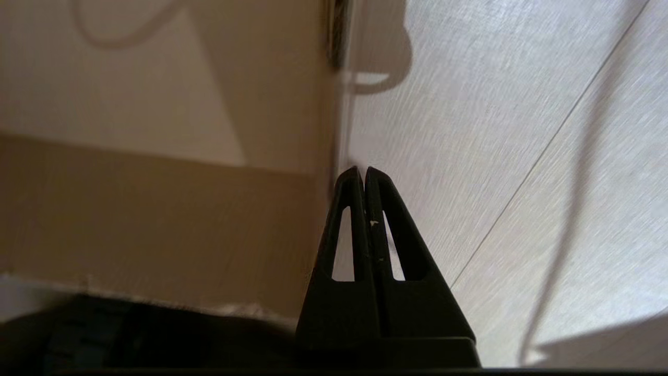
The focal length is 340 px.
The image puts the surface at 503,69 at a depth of 19.8 cm.
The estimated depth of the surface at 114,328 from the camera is 28.7 cm.
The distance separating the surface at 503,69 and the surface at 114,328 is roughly 35.9 cm.
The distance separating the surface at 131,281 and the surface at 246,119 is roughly 12.4 cm.
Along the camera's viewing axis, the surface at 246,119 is 23.6 cm out.
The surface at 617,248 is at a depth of 27.7 cm.
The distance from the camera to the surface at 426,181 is 25.6 cm.
